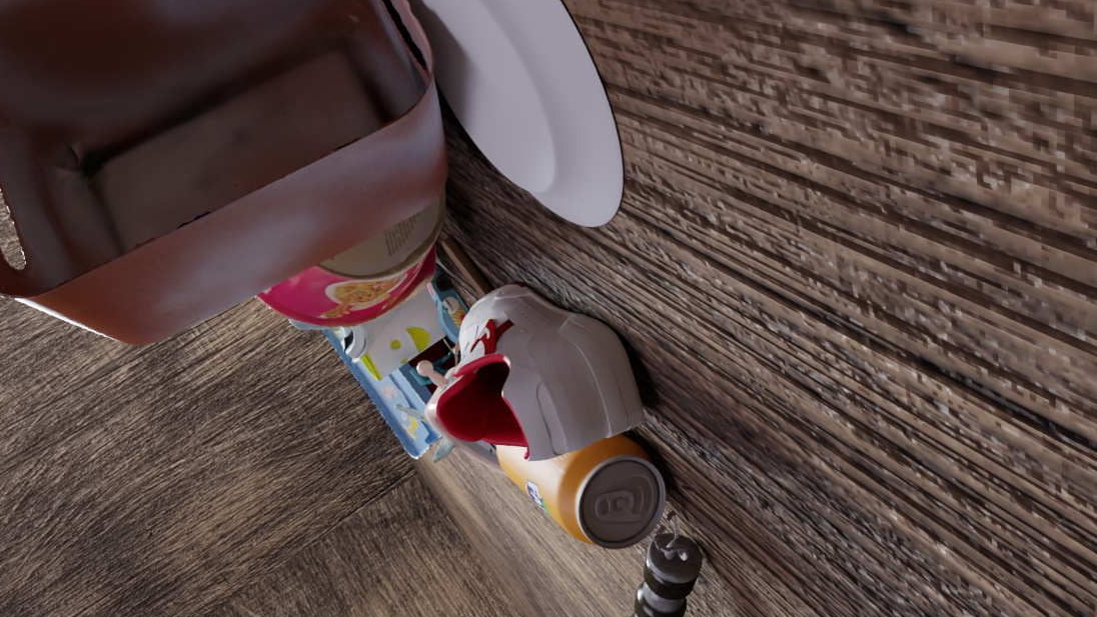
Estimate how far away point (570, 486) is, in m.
0.644
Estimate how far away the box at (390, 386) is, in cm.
110.3
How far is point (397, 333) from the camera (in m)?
0.970
